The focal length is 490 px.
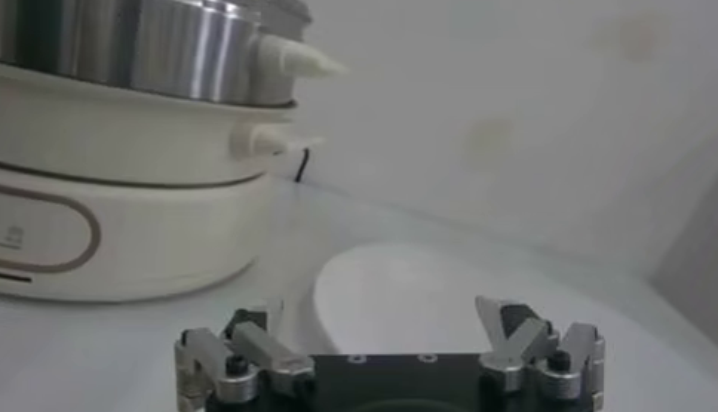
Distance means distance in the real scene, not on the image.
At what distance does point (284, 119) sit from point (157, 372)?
19.2cm

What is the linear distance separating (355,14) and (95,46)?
0.477m

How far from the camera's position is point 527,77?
0.668 m

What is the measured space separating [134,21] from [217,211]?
0.133 meters

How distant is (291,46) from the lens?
336 millimetres

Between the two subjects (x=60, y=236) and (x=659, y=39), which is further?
(x=659, y=39)

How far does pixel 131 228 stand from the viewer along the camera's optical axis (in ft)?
1.017

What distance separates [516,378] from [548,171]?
0.596 metres

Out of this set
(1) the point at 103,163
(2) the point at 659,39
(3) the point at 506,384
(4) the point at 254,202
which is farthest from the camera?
(2) the point at 659,39

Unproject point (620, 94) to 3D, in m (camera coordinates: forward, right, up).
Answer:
(0.653, 0.352, 0.150)

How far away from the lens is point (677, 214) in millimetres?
682

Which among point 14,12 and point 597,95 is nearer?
point 14,12

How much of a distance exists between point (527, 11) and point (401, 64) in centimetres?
18.1

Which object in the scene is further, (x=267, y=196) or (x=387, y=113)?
(x=387, y=113)

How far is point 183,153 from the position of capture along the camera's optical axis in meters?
0.315

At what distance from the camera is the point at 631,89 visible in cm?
65.0

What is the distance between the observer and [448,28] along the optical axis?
67.0 centimetres

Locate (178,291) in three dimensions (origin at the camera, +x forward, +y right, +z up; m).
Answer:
(0.350, -0.128, -0.060)

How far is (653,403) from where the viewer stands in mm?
347

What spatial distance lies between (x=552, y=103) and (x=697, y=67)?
0.184 meters

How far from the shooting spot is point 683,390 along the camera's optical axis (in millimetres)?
360

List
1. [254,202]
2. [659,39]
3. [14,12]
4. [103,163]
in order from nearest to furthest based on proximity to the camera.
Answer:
[14,12] → [103,163] → [254,202] → [659,39]

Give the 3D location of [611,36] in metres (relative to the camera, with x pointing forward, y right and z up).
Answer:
(0.637, 0.333, 0.223)
